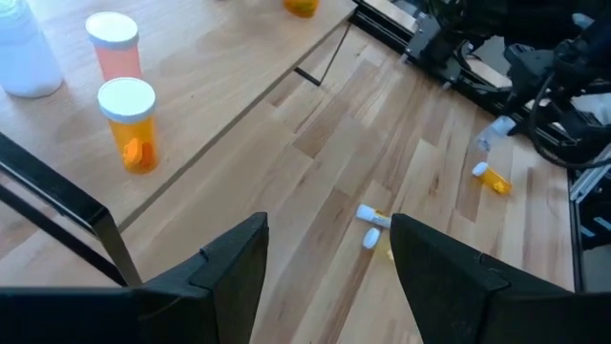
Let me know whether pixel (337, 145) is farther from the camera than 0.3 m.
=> Yes.
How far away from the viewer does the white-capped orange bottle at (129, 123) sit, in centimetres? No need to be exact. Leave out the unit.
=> 16
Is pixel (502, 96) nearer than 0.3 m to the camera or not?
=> No.
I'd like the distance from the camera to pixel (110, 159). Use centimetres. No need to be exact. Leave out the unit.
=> 20
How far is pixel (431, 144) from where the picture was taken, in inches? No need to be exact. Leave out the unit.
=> 21
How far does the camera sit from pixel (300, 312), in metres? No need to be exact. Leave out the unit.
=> 0.33
